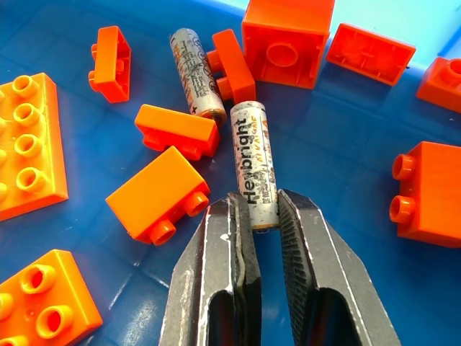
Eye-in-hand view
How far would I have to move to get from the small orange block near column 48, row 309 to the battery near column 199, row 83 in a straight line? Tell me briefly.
9.5 cm

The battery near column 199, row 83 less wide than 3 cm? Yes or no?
Yes.

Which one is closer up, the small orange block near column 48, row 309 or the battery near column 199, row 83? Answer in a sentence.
The small orange block is closer to the camera.

